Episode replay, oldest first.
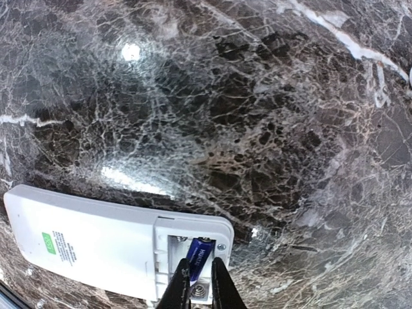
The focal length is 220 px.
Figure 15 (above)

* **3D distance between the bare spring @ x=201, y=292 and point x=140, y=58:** 119 mm
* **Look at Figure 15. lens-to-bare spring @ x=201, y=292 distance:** 102 mm
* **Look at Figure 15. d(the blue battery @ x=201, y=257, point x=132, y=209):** 39 mm
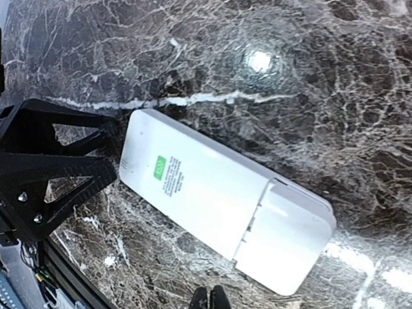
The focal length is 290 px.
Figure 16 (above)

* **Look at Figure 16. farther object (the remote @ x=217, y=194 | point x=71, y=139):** point x=71, y=139
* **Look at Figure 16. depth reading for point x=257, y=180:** 139 mm
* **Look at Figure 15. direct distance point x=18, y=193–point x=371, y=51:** 200 mm
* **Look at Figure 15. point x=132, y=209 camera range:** 101 mm
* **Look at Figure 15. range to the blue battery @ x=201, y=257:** 92 mm
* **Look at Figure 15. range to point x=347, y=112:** 83 mm
